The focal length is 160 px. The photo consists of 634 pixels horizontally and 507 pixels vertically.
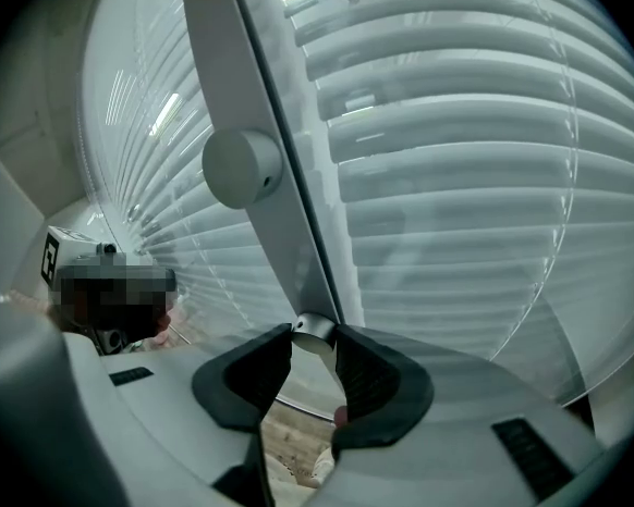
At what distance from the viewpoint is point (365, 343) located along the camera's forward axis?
75 mm

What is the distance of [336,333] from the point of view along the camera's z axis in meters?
0.097

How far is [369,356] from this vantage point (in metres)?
0.067

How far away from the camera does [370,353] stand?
6.6 centimetres

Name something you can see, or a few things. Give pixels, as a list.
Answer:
- round knob (241,168)
- upright window post (229,66)
- tilt wand (314,329)
